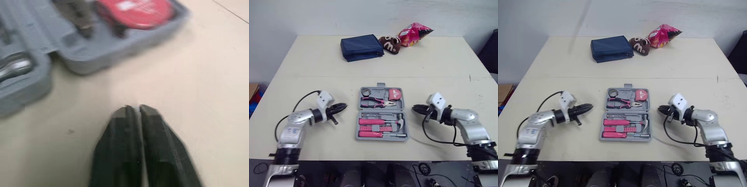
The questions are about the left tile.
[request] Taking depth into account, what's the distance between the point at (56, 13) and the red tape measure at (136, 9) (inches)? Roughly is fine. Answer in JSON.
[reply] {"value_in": 3}
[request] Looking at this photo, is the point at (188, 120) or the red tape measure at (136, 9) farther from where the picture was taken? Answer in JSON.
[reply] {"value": "red tape measure at (136, 9)"}
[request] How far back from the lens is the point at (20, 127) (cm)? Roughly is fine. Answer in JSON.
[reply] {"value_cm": 9}
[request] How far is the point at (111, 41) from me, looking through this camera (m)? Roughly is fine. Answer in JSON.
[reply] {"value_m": 0.13}
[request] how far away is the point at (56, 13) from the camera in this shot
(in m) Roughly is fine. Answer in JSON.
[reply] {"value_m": 0.13}
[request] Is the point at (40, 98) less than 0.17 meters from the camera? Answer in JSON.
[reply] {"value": true}
